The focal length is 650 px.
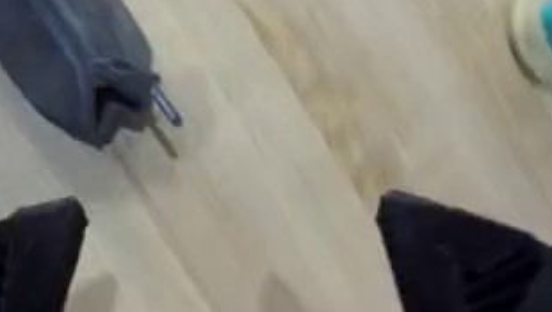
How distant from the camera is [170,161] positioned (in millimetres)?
444

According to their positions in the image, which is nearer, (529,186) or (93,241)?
(93,241)

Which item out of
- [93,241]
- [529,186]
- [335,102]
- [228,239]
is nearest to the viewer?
[93,241]

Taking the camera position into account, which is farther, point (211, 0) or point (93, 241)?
point (211, 0)

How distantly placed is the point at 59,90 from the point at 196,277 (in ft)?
0.505

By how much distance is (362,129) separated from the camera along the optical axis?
1.617 ft

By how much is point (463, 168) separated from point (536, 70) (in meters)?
0.103

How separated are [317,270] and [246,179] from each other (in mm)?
82

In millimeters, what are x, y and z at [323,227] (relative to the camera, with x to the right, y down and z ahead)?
(33, 51, 471)

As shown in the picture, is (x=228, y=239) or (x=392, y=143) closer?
(x=228, y=239)

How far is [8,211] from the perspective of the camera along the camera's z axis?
405mm

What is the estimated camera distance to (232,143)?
460 millimetres

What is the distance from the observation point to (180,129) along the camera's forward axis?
449 millimetres

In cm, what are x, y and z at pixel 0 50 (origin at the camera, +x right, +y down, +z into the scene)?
(-17.0, -6.5, 39.2)

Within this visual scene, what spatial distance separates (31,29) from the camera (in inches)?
14.23

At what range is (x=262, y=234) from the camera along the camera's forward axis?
45.6cm

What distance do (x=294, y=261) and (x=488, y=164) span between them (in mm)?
178

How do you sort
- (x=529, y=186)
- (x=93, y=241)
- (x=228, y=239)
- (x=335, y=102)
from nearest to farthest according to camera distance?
1. (x=93, y=241)
2. (x=228, y=239)
3. (x=335, y=102)
4. (x=529, y=186)

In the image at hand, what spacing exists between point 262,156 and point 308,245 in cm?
7.1

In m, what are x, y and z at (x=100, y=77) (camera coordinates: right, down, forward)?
(-0.100, -0.045, 0.366)

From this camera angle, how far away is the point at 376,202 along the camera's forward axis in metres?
0.486

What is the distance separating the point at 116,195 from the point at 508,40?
0.339m

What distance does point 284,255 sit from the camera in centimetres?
45.8
